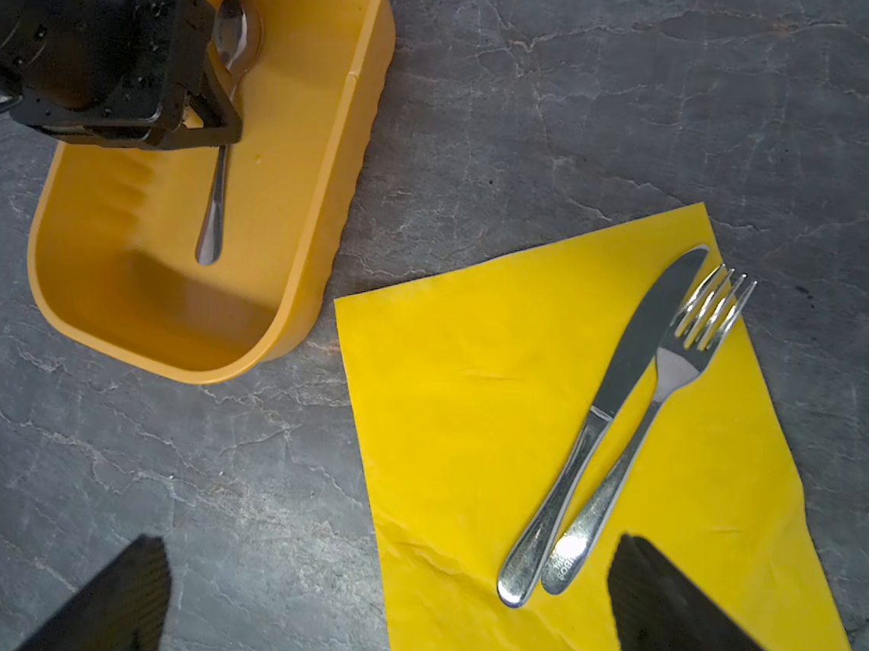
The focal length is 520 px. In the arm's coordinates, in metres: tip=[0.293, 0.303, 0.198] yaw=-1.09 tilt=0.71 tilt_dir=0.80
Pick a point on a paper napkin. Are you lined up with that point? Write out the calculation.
Paper napkin: pixel (473, 434)
Where the gripper would land if lowered straight down: (475, 445)
Error right in the image ≈ -0.001 m
Error up in the image ≈ 0.005 m
Image right, in the arm's axes = (cos(yaw), sin(yaw)) = (cos(-1.09), sin(-1.09)) = (0.462, -0.887)
Image up, in the arm's axes = (-sin(yaw), cos(yaw)) = (0.887, 0.462)
Move = error right · image right + error up · image up = -0.001 · (0.462, -0.887) + 0.005 · (0.887, 0.462) = (0.004, 0.003) m
Target = tip + move = (0.293, 0.303) + (0.004, 0.003) = (0.297, 0.306) m
Length of the move = √(0.004² + 0.003²) = 0.005 m
Lined up (within 0.02 m)? 0.005 < 0.02, so yes
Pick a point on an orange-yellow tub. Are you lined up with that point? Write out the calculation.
Orange-yellow tub: pixel (335, 160)
Where the gripper would land if lowered straight down: (475, 445)
Error right in the image ≈ -0.055 m
Error up in the image ≈ 0.128 m
Image right, in the arm's axes = (cos(yaw), sin(yaw)) = (cos(-1.09), sin(-1.09)) = (0.462, -0.887)
Image up, in the arm's axes = (-sin(yaw), cos(yaw)) = (0.887, 0.462)
Move = error right · image right + error up · image up = -0.055 · (0.462, -0.887) + 0.128 · (0.887, 0.462) = (0.088, 0.108) m
Target = tip + move = (0.293, 0.303) + (0.088, 0.108) = (0.381, 0.411) m
Length of the move = √(0.088² + 0.108²) = 0.139 m
Lined up (within 0.02 m)? 0.139 ≥ 0.02, so no
